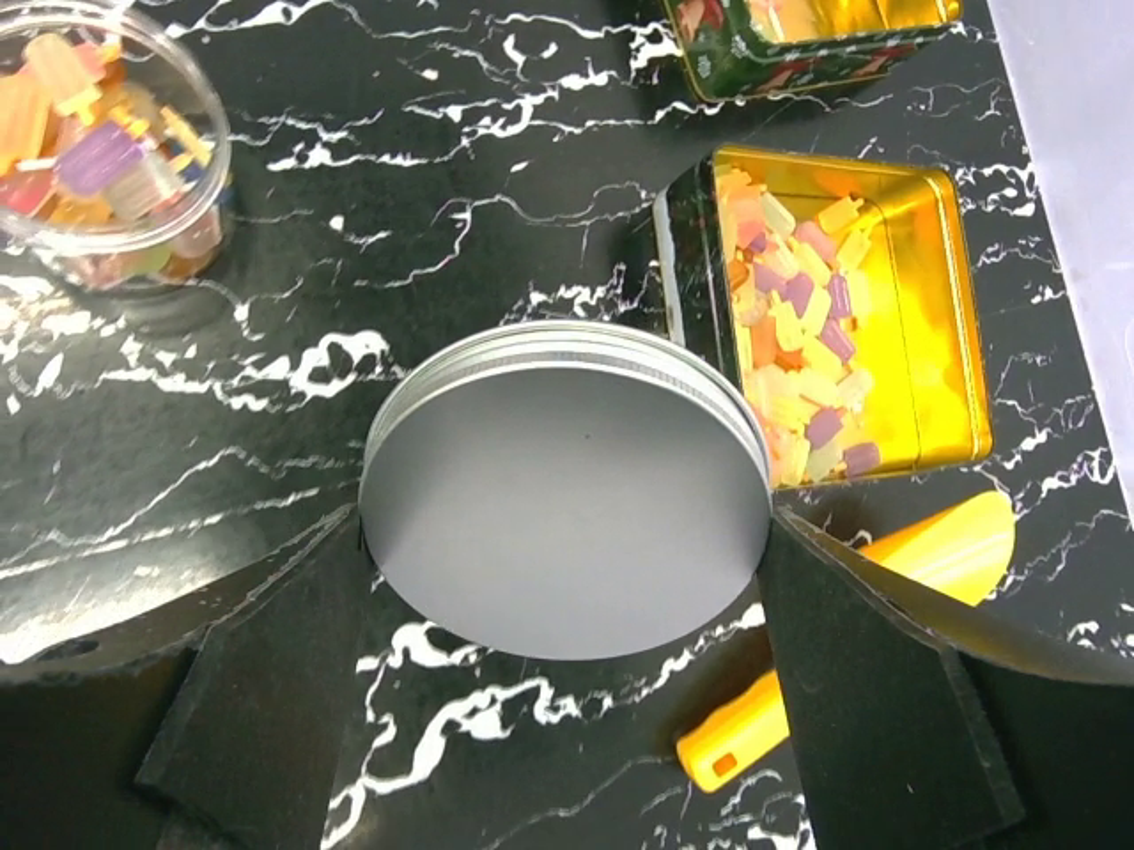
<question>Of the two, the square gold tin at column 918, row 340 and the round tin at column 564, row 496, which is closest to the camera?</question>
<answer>The round tin.</answer>
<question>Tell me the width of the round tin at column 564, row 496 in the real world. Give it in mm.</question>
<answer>~78 millimeters.</answer>
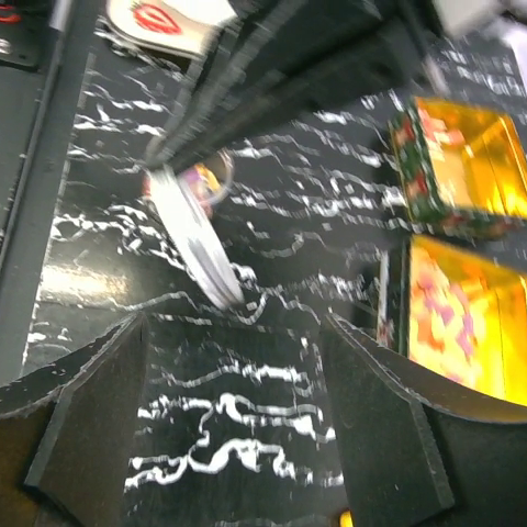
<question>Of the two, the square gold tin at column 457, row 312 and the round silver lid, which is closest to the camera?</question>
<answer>The round silver lid.</answer>
